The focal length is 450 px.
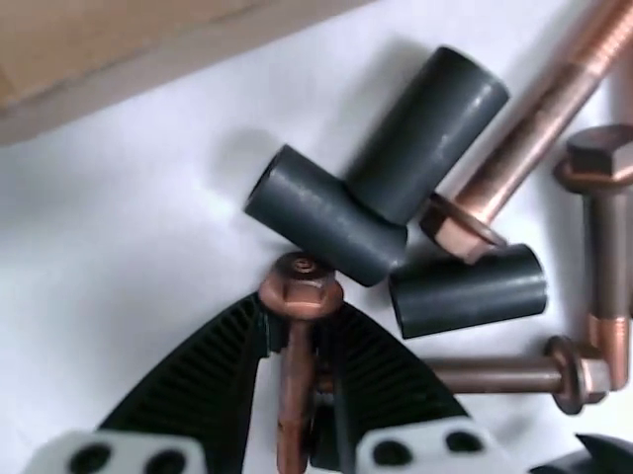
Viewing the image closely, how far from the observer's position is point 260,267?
126 mm

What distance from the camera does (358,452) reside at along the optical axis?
7.5cm

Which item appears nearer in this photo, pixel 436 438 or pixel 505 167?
pixel 436 438

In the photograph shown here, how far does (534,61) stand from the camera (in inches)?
4.28

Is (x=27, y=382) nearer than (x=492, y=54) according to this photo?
No

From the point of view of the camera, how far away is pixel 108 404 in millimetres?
145

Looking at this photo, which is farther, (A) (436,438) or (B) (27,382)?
(B) (27,382)

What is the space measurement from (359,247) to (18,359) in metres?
0.112

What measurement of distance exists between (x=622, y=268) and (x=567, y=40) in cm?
6.1

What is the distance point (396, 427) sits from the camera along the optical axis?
0.081 metres

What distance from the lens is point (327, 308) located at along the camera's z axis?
117 millimetres

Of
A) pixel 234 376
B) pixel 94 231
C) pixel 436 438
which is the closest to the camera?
pixel 436 438

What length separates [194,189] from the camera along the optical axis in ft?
0.388

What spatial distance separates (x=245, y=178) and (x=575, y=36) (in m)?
0.087

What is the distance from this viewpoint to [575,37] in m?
0.107

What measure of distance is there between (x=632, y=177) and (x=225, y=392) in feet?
0.352

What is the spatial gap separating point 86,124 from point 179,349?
0.203ft

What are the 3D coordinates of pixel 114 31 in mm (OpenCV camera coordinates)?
(-48, -49, 107)

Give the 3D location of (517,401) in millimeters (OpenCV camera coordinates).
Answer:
(66, 54, 147)

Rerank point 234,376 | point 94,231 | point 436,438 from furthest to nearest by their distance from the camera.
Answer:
point 94,231
point 234,376
point 436,438

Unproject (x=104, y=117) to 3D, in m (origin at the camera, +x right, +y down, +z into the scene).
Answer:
(-0.054, -0.031, 0.114)

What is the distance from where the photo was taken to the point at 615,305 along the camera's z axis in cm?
12.3

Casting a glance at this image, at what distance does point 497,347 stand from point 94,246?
0.404 ft
